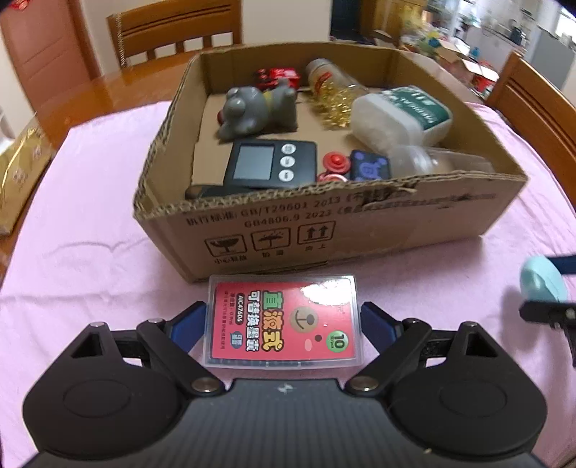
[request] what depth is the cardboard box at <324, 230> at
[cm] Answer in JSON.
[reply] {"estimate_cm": 14.0}
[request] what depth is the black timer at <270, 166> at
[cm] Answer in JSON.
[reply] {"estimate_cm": 19.3}
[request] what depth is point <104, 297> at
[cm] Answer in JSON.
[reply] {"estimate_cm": 16.3}
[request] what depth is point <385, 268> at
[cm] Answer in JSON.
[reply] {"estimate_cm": 17.9}
